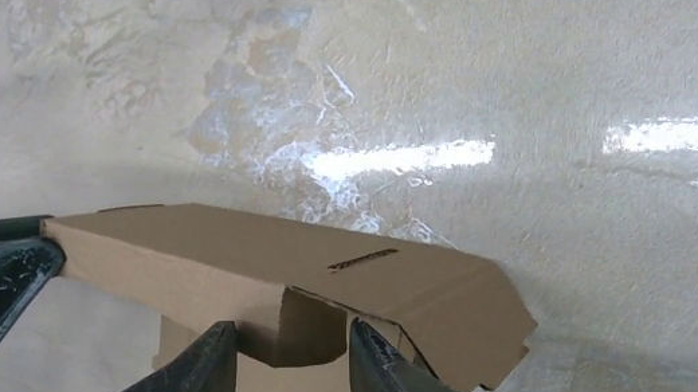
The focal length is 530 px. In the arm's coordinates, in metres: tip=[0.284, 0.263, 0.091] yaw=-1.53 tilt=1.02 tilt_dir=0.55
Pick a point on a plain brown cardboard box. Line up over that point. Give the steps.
Plain brown cardboard box: pixel (289, 279)
Going straight down, the gripper lands at: (290, 332)
Offset right in the image: about 0.001 m
Offset up in the image: about 0.015 m
Image right, in the arm's axes = (cos(yaw), sin(yaw)) = (cos(-1.53), sin(-1.53)) = (0.041, -0.999)
Image up, in the arm's axes = (-sin(yaw), cos(yaw)) = (0.999, 0.041)
Move = offset right * image right + offset up * image up = 0.001 * (0.041, -0.999) + 0.015 * (0.999, 0.041) = (0.015, 0.000) m
Goal = tip + move = (0.284, 0.263) + (0.015, 0.000) = (0.299, 0.263) m
Distance to move = sqrt(0.015^2 + 0.000^2) = 0.015 m
Lined up before moving (within 0.02 m)? 0.015 < 0.02, so yes
